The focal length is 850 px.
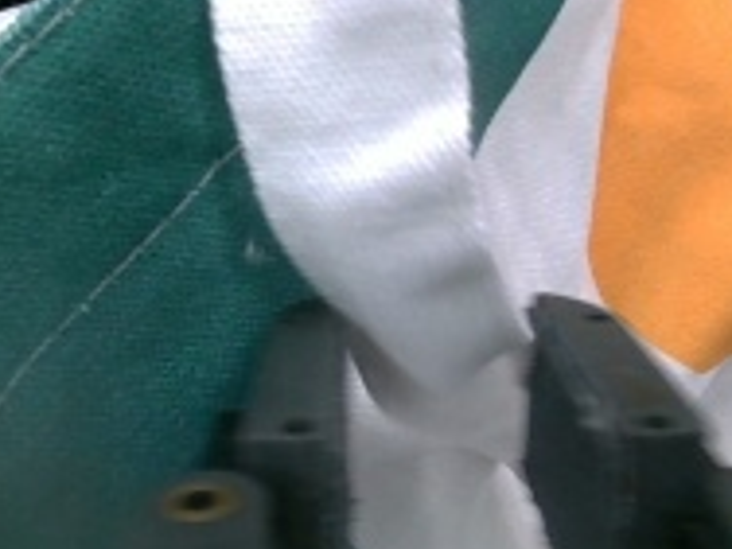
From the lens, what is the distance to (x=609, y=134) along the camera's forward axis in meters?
0.182

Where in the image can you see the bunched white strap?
[426, 332]

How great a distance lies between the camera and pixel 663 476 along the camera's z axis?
74 mm

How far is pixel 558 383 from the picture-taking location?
8.8 cm

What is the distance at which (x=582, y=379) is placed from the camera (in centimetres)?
8.5

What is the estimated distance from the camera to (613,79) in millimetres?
180

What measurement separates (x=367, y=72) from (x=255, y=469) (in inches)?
1.52

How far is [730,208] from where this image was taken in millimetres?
194

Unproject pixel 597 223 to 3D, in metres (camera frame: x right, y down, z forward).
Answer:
(0.050, -0.011, 0.184)

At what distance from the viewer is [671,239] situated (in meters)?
0.192

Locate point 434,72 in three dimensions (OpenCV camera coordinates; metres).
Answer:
(0.007, -0.019, 0.082)

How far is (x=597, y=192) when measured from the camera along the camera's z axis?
183mm
